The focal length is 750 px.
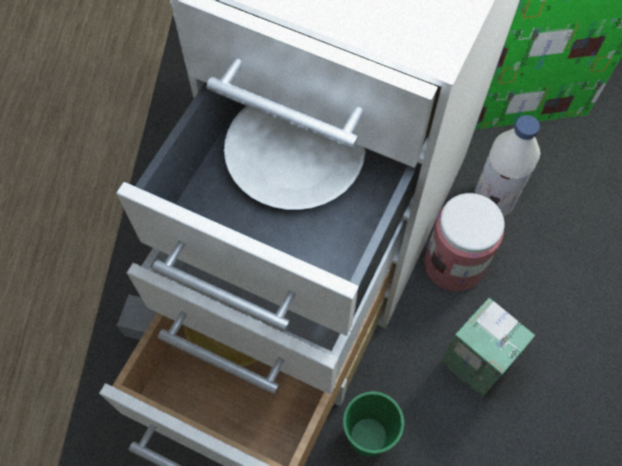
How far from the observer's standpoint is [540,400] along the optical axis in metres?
1.03

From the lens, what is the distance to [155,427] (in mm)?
847

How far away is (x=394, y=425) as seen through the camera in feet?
3.14

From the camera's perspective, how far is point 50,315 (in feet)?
6.18

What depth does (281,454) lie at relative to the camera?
2.896ft

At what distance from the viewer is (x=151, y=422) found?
82.5 cm

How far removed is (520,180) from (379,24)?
21.03 inches

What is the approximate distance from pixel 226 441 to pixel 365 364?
30.0 centimetres

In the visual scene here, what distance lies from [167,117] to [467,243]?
54.7 cm

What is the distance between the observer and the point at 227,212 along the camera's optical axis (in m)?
0.76

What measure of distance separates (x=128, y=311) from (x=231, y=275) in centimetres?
38.3

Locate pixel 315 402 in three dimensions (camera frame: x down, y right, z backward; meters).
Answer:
(0.205, 0.005, -0.909)

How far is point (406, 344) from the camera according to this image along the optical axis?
1.07 meters

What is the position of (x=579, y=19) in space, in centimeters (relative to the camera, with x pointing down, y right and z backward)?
(-28.7, 36.1, -100.6)

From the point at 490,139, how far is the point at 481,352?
16.47 inches

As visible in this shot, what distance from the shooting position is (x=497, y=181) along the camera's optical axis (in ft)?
3.49

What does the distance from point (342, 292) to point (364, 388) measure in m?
0.46

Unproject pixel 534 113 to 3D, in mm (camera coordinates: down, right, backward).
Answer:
(-192, 359, -1203)
